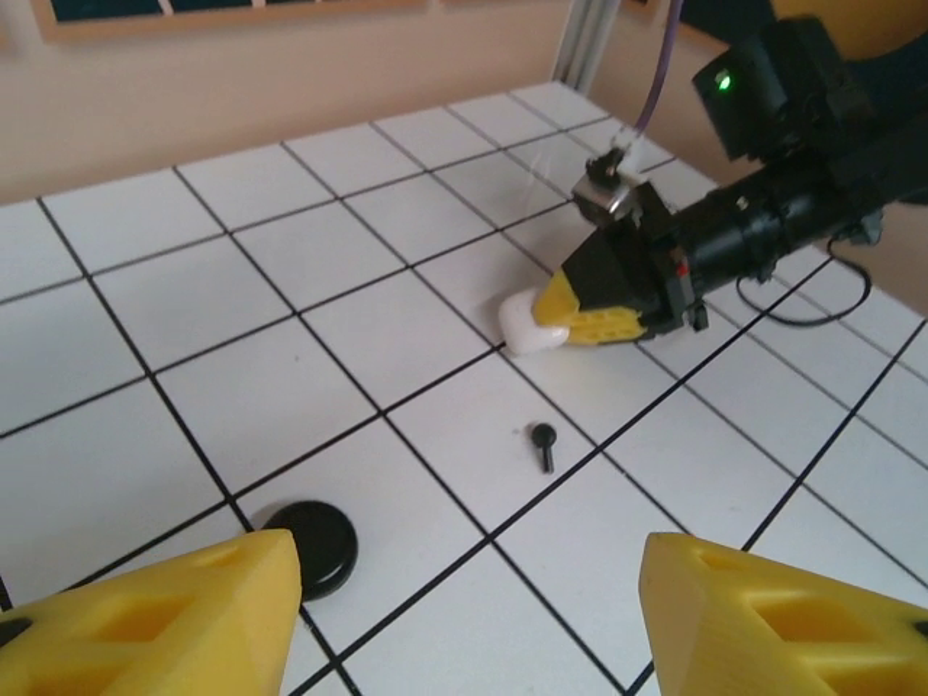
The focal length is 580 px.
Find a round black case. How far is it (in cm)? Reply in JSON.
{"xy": [309, 544], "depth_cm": 27.8}
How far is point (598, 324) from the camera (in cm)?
37.6
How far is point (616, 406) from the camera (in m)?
0.397
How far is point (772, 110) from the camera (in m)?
0.323
